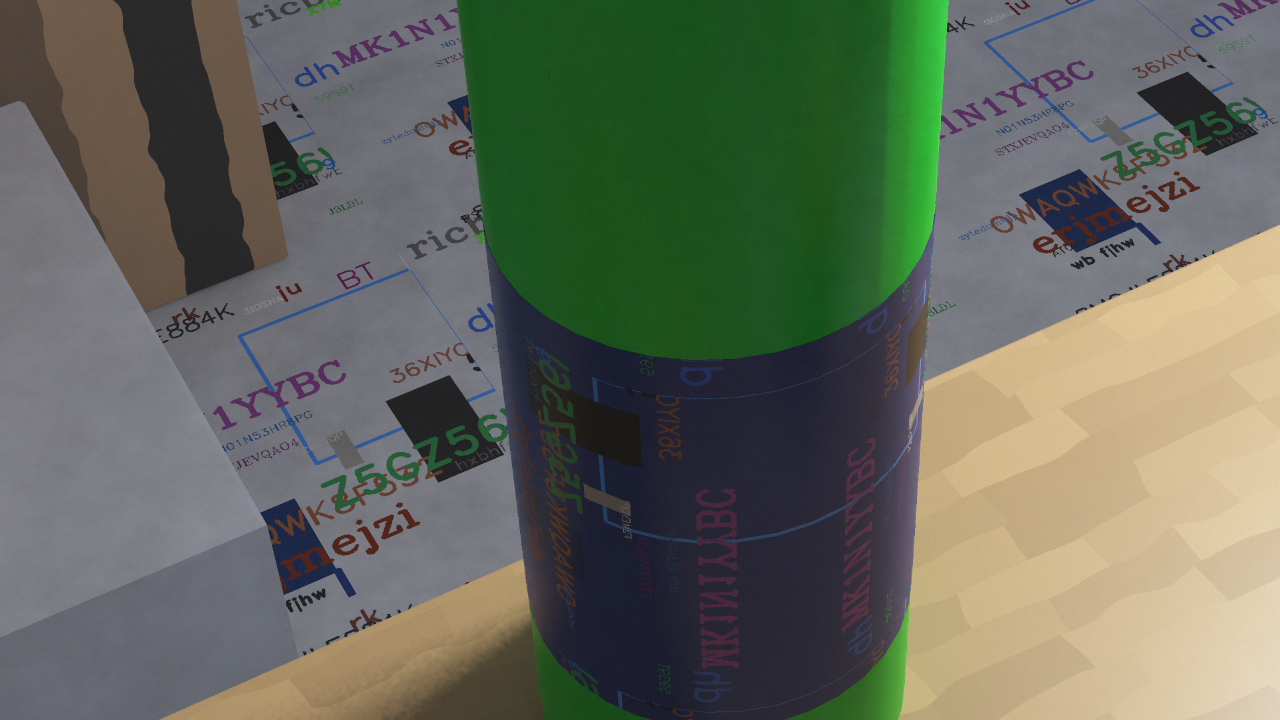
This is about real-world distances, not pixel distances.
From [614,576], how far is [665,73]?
13.6 centimetres

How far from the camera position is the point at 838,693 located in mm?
521

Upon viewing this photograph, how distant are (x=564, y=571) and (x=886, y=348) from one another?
0.091 m

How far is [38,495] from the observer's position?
1.507 m

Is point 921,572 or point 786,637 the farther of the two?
point 921,572

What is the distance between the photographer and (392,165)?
6.874 ft

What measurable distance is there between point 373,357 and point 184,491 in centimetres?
44.2

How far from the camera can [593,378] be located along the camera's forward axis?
1.465ft

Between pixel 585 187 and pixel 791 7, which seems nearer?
pixel 791 7

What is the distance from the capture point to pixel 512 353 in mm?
467

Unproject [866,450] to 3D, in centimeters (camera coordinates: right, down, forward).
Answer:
(4.5, 1.8, 46.9)

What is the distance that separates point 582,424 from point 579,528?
3.4cm

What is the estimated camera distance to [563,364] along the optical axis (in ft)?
1.475

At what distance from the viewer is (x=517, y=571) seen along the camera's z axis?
60.1 cm

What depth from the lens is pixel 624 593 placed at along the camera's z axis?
490 mm

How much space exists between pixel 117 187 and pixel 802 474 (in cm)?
149.3

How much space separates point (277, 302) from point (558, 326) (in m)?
1.565

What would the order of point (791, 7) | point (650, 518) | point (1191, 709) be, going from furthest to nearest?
point (1191, 709) → point (650, 518) → point (791, 7)

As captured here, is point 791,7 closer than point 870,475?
Yes

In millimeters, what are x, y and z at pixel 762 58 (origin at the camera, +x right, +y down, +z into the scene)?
(20, -49, 385)

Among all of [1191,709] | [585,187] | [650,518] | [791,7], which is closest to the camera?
[791,7]

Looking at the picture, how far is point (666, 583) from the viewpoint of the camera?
0.482m

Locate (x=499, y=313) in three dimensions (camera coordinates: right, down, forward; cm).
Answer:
(-2.7, -0.9, 46.7)
